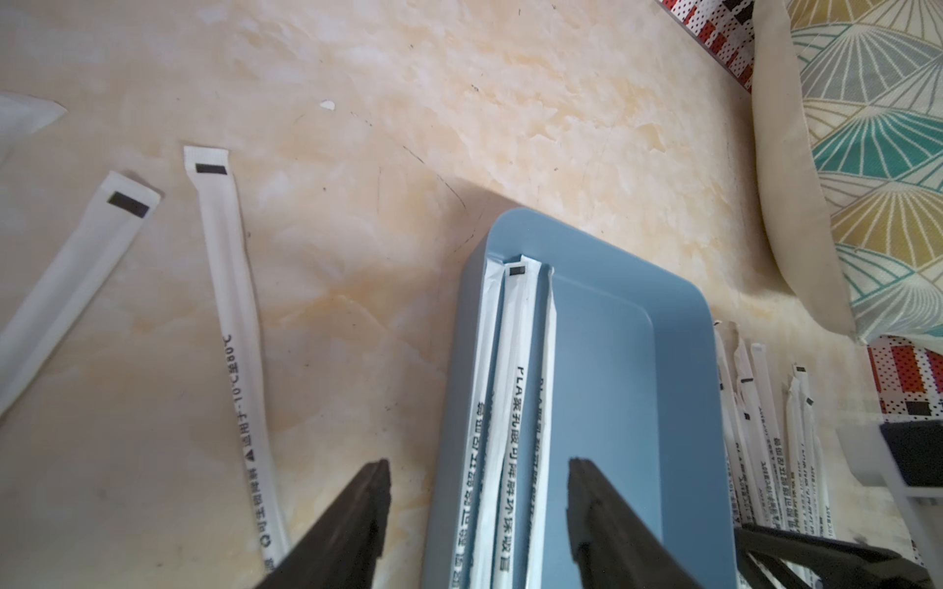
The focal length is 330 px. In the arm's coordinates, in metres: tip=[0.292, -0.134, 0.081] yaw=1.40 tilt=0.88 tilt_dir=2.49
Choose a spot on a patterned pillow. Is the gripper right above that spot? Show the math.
Patterned pillow: at (862, 140)
Where the gripper would land: (401, 446)
Gap right in the picture ≈ 0.379 m
Gap up in the picture ≈ 0.228 m
Picture right, in the arm's axes = (cos(yaw), sin(yaw)) = (cos(1.40), sin(1.40)) = (0.170, 0.985)
Picture up, in the arm's axes = (-sin(yaw), cos(yaw)) = (-0.985, 0.170)
Move = gap right × picture right + gap up × picture up = 0.379 × (0.170, 0.985) + 0.228 × (-0.985, 0.170) = (-0.160, 0.412) m
Target = tip + move = (0.292, -0.134) + (-0.160, 0.412) = (0.132, 0.278) m
Distance to move = √((-0.160)² + 0.412²) = 0.442 m
Lined up (within 0.02 m)? 0.442 ≥ 0.02, so no
